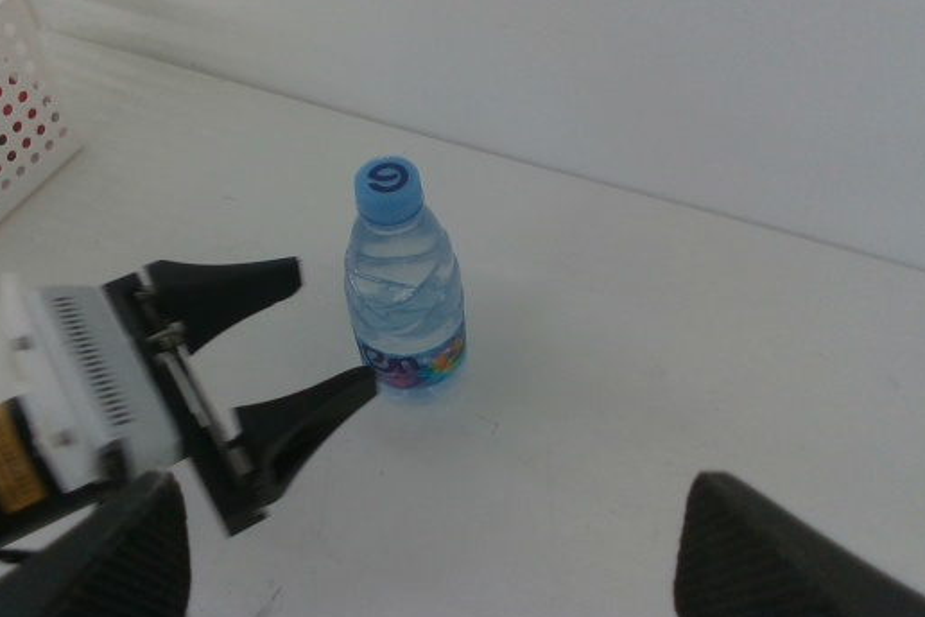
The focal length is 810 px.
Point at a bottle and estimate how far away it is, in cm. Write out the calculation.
Position in the image: (402, 271)
Opposite edges: (344, 287), (458, 268)
Span in the image = sqrt((458 - 344)^2 + (287 - 268)^2) = 116 px
Physical span ≈ 6.1 cm
Distance from the camera = focal length * physical span / span in the image = 810 * 6.1 / 116 = 42.6 cm
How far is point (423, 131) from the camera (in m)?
0.677
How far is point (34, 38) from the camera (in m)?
0.573
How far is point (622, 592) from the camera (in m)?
0.424
